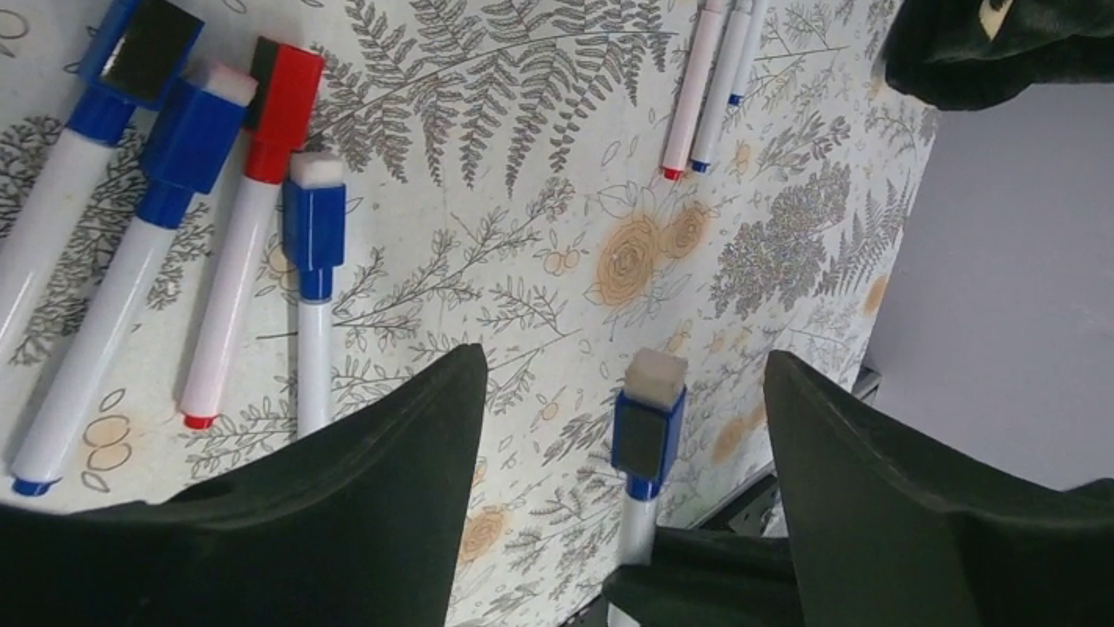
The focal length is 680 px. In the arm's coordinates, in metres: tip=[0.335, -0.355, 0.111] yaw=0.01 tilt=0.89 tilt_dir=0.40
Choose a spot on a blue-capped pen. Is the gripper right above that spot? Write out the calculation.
Blue-capped pen: pixel (198, 123)
Going straight down, the gripper lands at: (628, 357)
Offset right in the picture ≈ -0.042 m
Offset up in the picture ≈ 0.043 m
Picture right, in the arm's axes = (cos(yaw), sin(yaw)) = (cos(0.01), sin(0.01)) = (1.000, 0.010)
Picture up, in the arm's axes = (-sin(yaw), cos(yaw)) = (-0.010, 1.000)
Move = offset right * picture right + offset up * picture up = -0.042 * (1.000, 0.010) + 0.043 * (-0.010, 1.000) = (-0.042, 0.043) m
Goal = tip + move = (0.335, -0.355) + (-0.042, 0.043) = (0.293, -0.312) m
Distance to move = sqrt((-0.042)^2 + 0.043^2) = 0.060 m
Lined up (within 0.02 m)? 0.060 >= 0.02, so no
